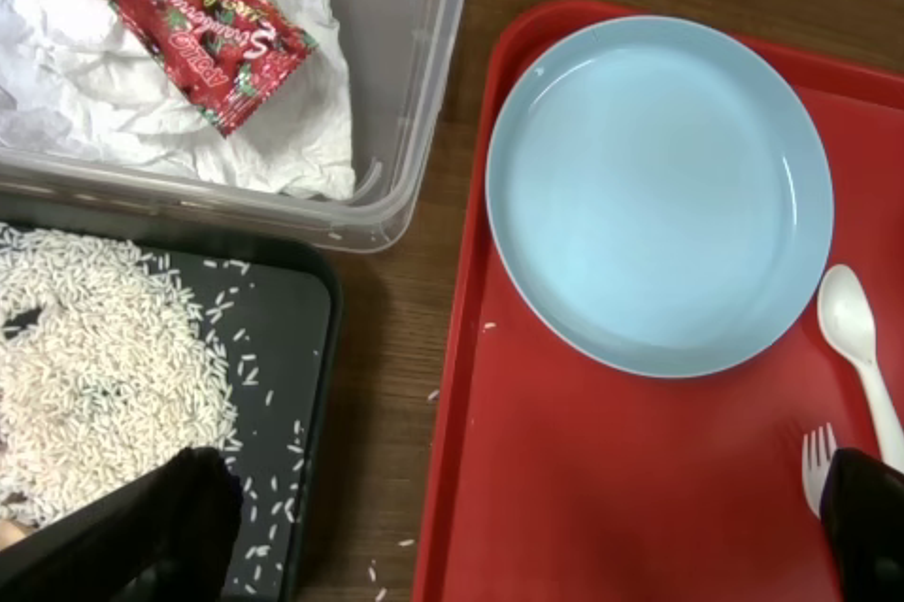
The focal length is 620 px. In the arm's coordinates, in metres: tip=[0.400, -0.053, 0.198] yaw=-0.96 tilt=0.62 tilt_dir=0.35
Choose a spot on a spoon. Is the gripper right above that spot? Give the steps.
Spoon: pixel (842, 306)
Spot straight below the gripper: (453, 394)
Error right in the picture ≈ 0.207 m
Error up in the picture ≈ 0.045 m
Picture right, in the arm's axes = (cos(yaw), sin(yaw)) = (cos(-0.96), sin(-0.96)) = (0.574, -0.819)
Picture up, in the arm's axes = (-sin(yaw), cos(yaw)) = (0.819, 0.574)
Move = error right × picture right + error up × picture up = 0.207 × (0.574, -0.819) + 0.045 × (0.819, 0.574) = (0.156, -0.144) m
Goal = tip + move = (0.400, -0.053) + (0.156, -0.144) = (0.556, -0.197) m
Length of the move = √(0.156² + (-0.144)²) = 0.212 m
Lined up (within 0.02 m)? 0.212 ≥ 0.02, so no
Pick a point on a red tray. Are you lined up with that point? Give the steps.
Red tray: pixel (616, 491)
Spot straight below the gripper: (453, 394)
Error right in the picture ≈ 0.083 m
Error up in the picture ≈ -0.049 m
Picture right, in the arm's axes = (cos(yaw), sin(yaw)) = (cos(-0.96), sin(-0.96)) = (0.574, -0.819)
Picture up, in the arm's axes = (-sin(yaw), cos(yaw)) = (0.819, 0.574)
Move = error right × picture right + error up × picture up = 0.083 × (0.574, -0.819) + (-0.049) × (0.819, 0.574) = (0.008, -0.096) m
Goal = tip + move = (0.400, -0.053) + (0.008, -0.096) = (0.408, -0.149) m
Length of the move = √(0.008² + (-0.096)²) = 0.096 m
Lined up (within 0.02 m)? 0.096 ≥ 0.02, so no
